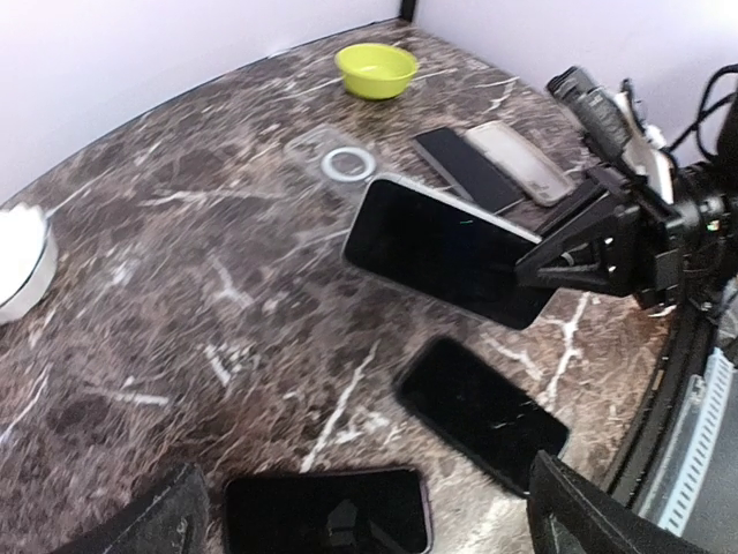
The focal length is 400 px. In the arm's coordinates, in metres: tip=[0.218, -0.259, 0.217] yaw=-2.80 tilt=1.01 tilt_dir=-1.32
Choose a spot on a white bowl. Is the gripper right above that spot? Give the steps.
White bowl: pixel (31, 291)
Going straight down, the gripper lands at: (331, 503)
Error right in the picture ≈ -0.300 m
Error up in the picture ≈ 0.149 m
Picture right, in the arm's axes = (cos(yaw), sin(yaw)) = (cos(-2.80), sin(-2.80)) = (-0.942, -0.335)
Picture up, in the arm's axes = (-sin(yaw), cos(yaw)) = (0.335, -0.942)
Move = error right × picture right + error up × picture up = -0.300 × (-0.942, -0.335) + 0.149 × (0.335, -0.942) = (0.333, -0.040) m
New position = tip + move = (0.218, -0.259) + (0.333, -0.040) = (0.551, -0.299) m
Length of the move = √(0.333² + (-0.040)²) = 0.335 m
Lined up (within 0.02 m)? 0.335 ≥ 0.02, so no
